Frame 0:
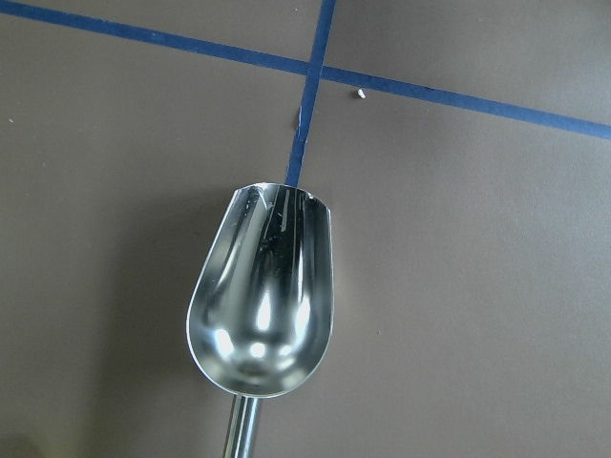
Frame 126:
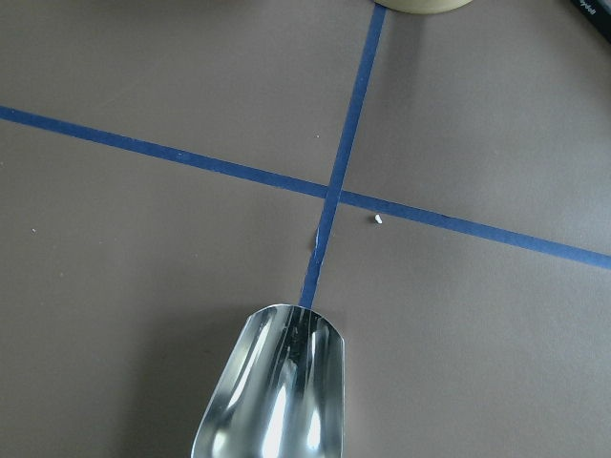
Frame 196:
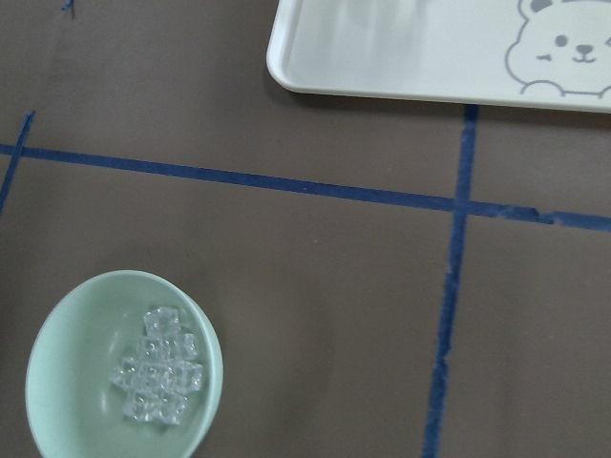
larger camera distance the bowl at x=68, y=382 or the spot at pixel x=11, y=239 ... spot at pixel x=11, y=239
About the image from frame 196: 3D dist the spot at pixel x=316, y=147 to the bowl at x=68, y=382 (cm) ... 25.2
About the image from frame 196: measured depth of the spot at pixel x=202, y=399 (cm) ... 31.1
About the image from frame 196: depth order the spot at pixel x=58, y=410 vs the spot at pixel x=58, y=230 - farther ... spot at pixel x=58, y=230
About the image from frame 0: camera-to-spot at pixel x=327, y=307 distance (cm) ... 31.6
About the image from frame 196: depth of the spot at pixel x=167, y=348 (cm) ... 32.9
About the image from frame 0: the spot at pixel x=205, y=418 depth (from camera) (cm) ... 33.6
